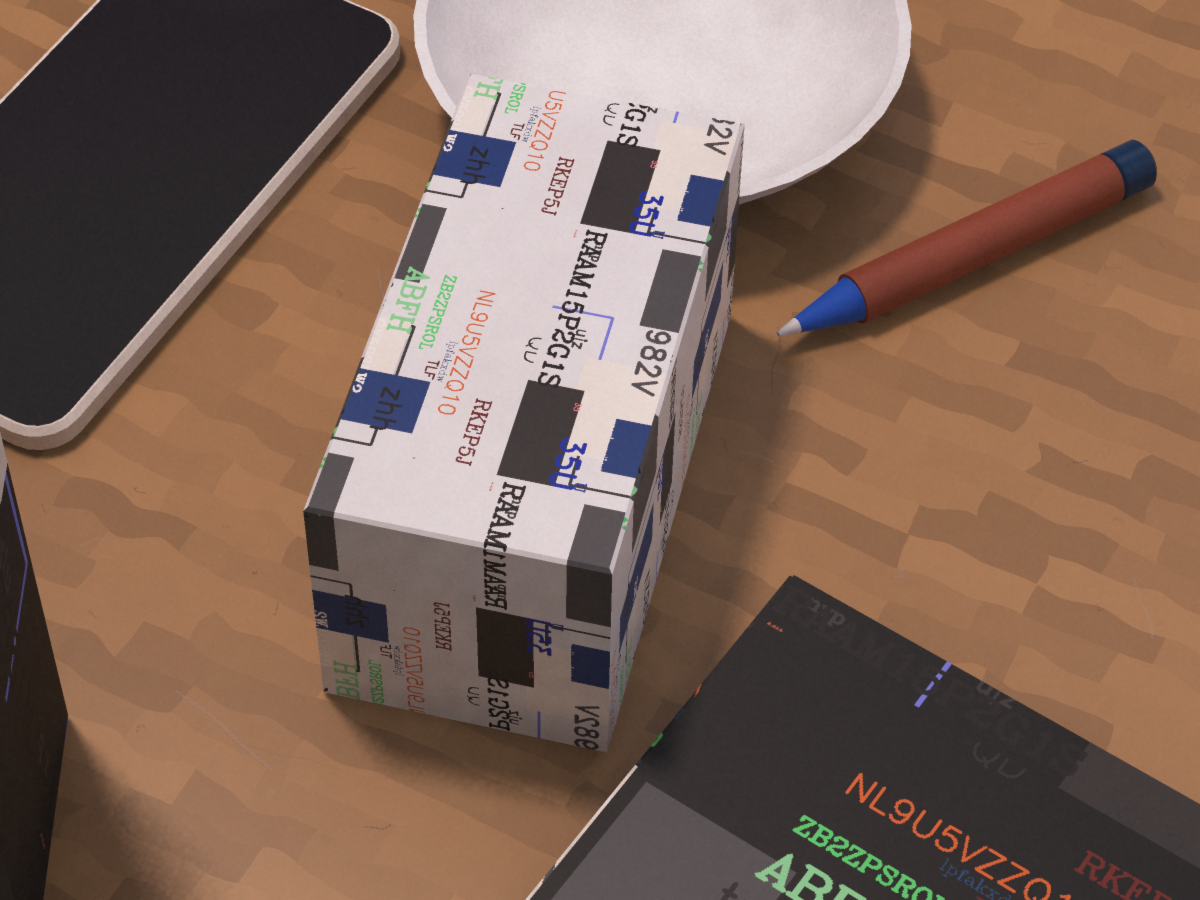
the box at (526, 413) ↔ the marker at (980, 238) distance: 156 millimetres
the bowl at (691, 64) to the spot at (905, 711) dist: 208 millimetres
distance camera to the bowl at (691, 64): 757 millimetres
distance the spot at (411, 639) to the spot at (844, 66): 212 millimetres
